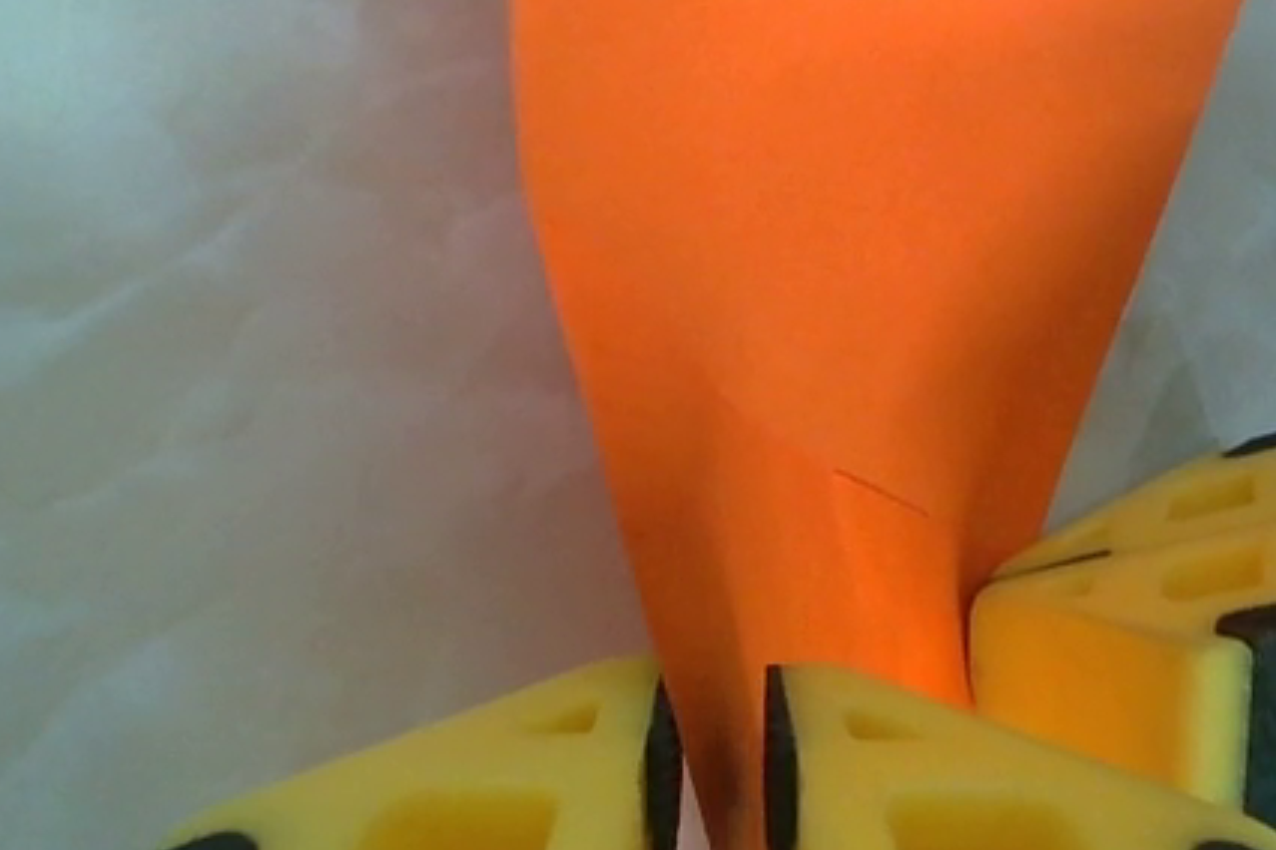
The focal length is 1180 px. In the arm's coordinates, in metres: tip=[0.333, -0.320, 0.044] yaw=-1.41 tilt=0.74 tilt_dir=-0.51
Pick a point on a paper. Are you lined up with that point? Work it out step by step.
Paper: pixel (858, 100)
Going straight down, the gripper lands at: (588, 653)
Error right in the image ~ 0.030 m
Error up in the image ~ 0.059 m
Image right, in the arm's axes = (cos(yaw), sin(yaw)) = (cos(-1.41), sin(-1.41)) = (0.160, -0.987)
Image up, in the arm's axes = (-sin(yaw), cos(yaw)) = (0.987, 0.160)
Move = error right * image right + error up * image up = 0.030 * (0.160, -0.987) + 0.059 * (0.987, 0.160) = (0.063, -0.020) m
Goal = tip + move = (0.333, -0.320) + (0.063, -0.020) = (0.396, -0.340) m
Distance to move = sqrt(0.063**2 + (-0.020)**2) = 0.066 m
Lined up (within 0.02 m)? 0.066 >= 0.02, so no
